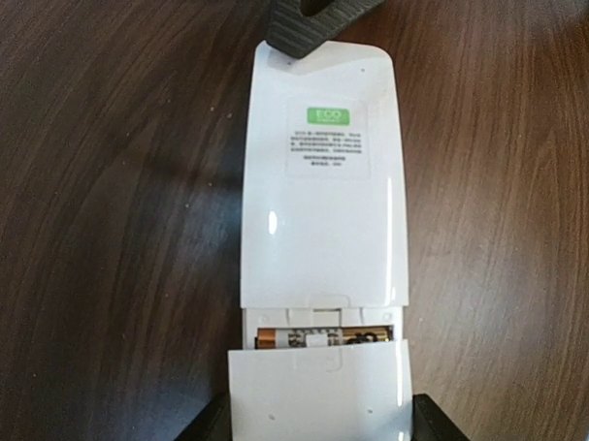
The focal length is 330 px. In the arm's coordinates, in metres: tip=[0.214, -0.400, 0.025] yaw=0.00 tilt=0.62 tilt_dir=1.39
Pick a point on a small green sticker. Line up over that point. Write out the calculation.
Small green sticker: pixel (337, 116)
Where the gripper would land: (322, 411)
Offset right in the picture ≈ 0.004 m
Offset up in the picture ≈ 0.097 m
Picture right, in the arm's axes = (cos(yaw), sin(yaw)) = (cos(0.00), sin(0.00)) = (1.000, 0.000)
Picture up, in the arm's axes = (-sin(yaw), cos(yaw)) = (0.000, 1.000)
Move = offset right · picture right + offset up · picture up = 0.004 · (1.000, 0.000) + 0.097 · (0.000, 1.000) = (0.004, 0.097) m
Target = tip + move = (0.214, -0.400) + (0.004, 0.097) = (0.218, -0.303) m
Length of the move = √(0.004² + 0.097²) = 0.097 m
Lined up before moving (within 0.02 m)? 0.097 ≥ 0.02, so no
